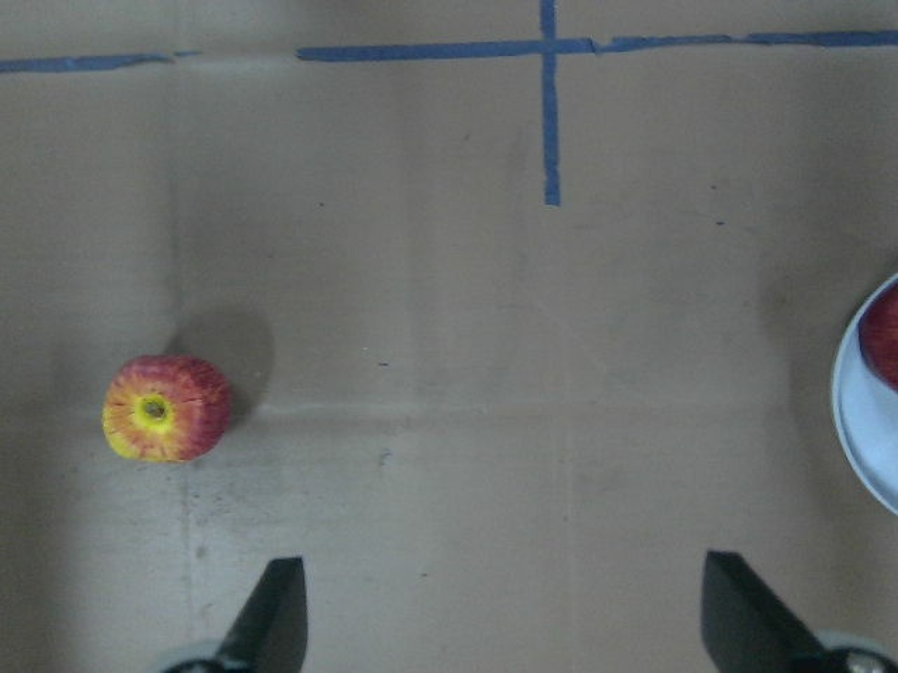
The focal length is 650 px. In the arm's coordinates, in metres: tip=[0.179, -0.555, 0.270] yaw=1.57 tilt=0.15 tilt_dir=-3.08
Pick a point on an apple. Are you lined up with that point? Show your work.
Apple: pixel (166, 410)
Where the gripper would land: (479, 446)
Gap right in the picture ≈ -0.180 m
Gap up in the picture ≈ 0.031 m
Picture right, in the arm's axes = (cos(yaw), sin(yaw)) = (cos(1.57), sin(1.57)) = (0.001, 1.000)
Picture up, in the arm's axes = (-sin(yaw), cos(yaw)) = (-1.000, 0.001)
Move = gap right × picture right + gap up × picture up = -0.180 × (0.001, 1.000) + 0.031 × (-1.000, 0.001) = (-0.031, -0.180) m
New position = tip + move = (0.179, -0.555) + (-0.031, -0.180) = (0.148, -0.735) m
Distance to move = √((-0.031)² + (-0.180)²) = 0.183 m
Lined up (within 0.02 m)? 0.183 ≥ 0.02, so no
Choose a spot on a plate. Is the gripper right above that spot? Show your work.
Plate: pixel (865, 403)
Where the gripper would land: (479, 446)
Gap right in the picture ≈ 0.244 m
Gap up in the picture ≈ 0.024 m
Picture right, in the arm's axes = (cos(yaw), sin(yaw)) = (cos(1.57), sin(1.57)) = (0.001, 1.000)
Picture up, in the arm's axes = (-sin(yaw), cos(yaw)) = (-1.000, 0.001)
Move = gap right × picture right + gap up × picture up = 0.244 × (0.001, 1.000) + 0.024 × (-1.000, 0.001) = (-0.024, 0.244) m
New position = tip + move = (0.179, -0.555) + (-0.024, 0.244) = (0.155, -0.311) m
Distance to move = √((-0.024)² + 0.244²) = 0.245 m
Lined up (within 0.02 m)? 0.245 ≥ 0.02, so no
